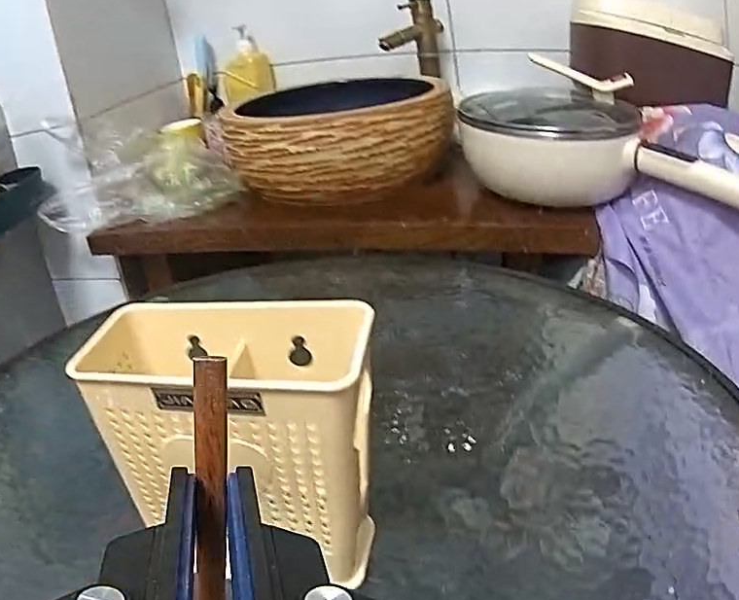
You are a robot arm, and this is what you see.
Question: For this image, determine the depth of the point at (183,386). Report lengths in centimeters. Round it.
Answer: Around 25 cm.

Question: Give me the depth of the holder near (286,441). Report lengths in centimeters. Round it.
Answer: It's about 26 cm away.

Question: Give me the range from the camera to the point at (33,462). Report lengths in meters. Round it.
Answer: Around 0.43 m.

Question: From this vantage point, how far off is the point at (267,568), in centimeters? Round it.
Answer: Roughly 8 cm.

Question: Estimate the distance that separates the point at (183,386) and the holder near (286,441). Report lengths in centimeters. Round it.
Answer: Somewhere around 5 cm.

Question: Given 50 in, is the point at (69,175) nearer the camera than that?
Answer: yes

